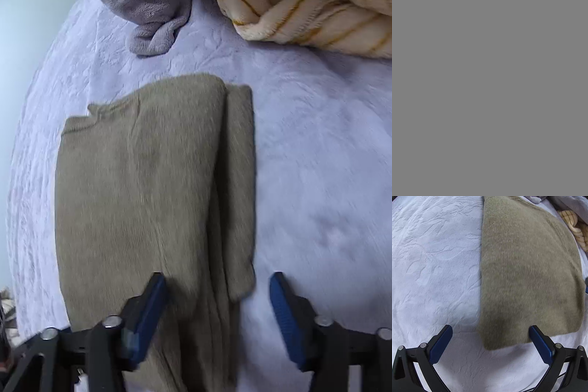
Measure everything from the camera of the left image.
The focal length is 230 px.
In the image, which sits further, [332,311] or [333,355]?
[332,311]

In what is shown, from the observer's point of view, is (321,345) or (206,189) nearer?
(321,345)

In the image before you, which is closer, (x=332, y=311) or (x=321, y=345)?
(x=321, y=345)

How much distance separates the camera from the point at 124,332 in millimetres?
70

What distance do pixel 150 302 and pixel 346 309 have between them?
0.340ft

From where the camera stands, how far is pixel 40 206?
26.9 centimetres

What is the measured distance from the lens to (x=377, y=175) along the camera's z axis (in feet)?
0.32

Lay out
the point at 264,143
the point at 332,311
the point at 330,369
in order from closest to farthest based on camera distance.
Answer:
the point at 330,369, the point at 332,311, the point at 264,143

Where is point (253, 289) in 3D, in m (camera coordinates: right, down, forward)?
(0.033, 0.054, 0.118)

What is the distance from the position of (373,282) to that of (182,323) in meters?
0.11

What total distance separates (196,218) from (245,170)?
40 millimetres

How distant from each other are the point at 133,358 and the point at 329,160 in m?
0.14

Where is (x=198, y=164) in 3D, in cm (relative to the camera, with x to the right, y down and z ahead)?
(0.2, -1.8, 13.0)

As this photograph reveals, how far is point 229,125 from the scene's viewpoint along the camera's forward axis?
0.452 feet

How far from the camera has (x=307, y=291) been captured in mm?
103

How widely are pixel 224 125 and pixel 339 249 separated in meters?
0.10

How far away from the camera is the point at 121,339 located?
0.07m

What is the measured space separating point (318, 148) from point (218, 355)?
0.448 ft

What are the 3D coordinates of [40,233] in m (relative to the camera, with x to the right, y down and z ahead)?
(-0.223, 0.046, 0.261)

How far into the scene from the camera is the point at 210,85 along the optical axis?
5.43 inches

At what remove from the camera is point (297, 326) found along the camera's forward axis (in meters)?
0.07

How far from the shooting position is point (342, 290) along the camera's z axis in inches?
3.71

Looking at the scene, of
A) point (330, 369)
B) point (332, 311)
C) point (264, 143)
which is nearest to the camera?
point (330, 369)
